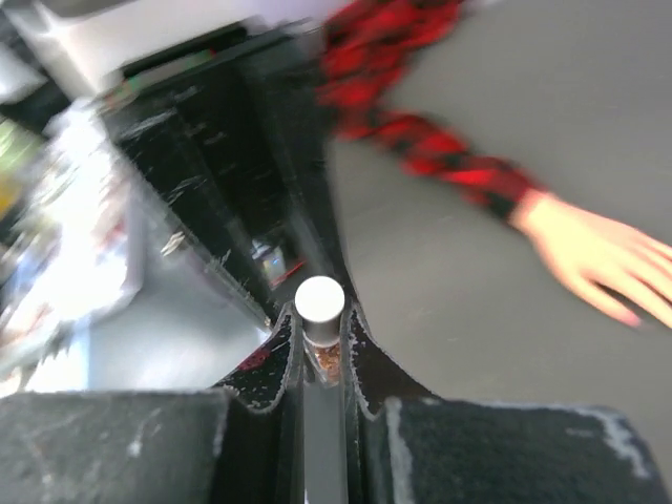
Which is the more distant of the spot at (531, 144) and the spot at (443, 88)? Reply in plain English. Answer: Probably the spot at (443, 88).
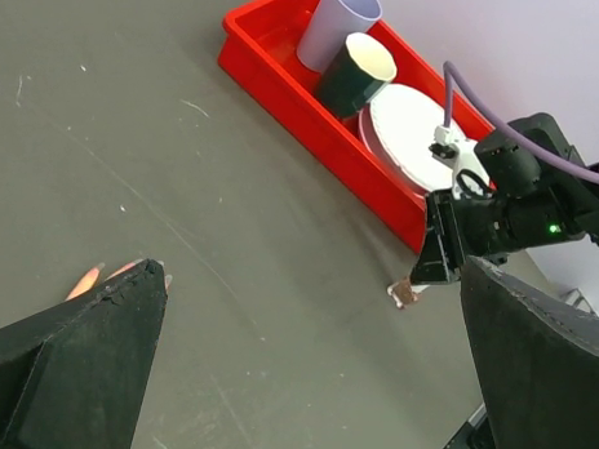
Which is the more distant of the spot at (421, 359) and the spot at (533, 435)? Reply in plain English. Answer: Probably the spot at (421, 359).
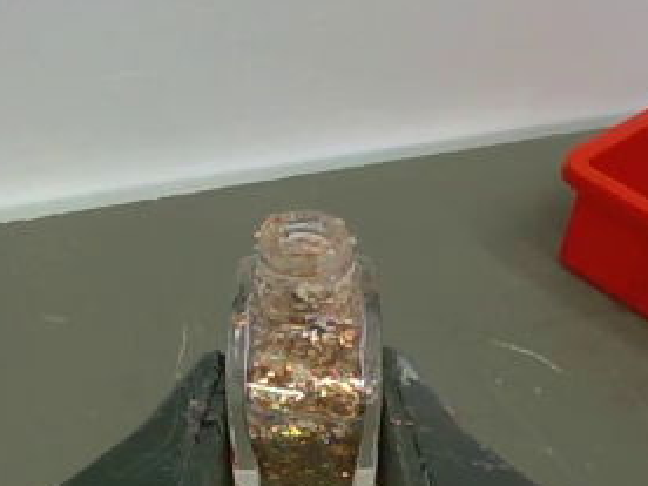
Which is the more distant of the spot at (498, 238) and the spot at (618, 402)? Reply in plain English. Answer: Probably the spot at (498, 238).
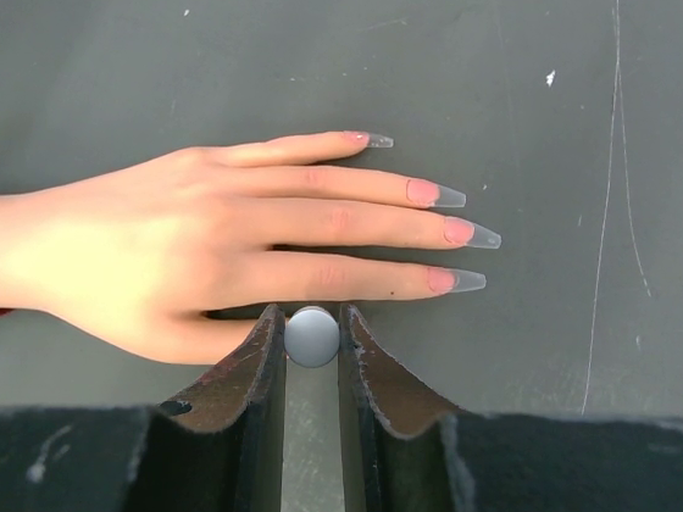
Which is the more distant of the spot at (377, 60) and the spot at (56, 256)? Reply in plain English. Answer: Probably the spot at (377, 60).
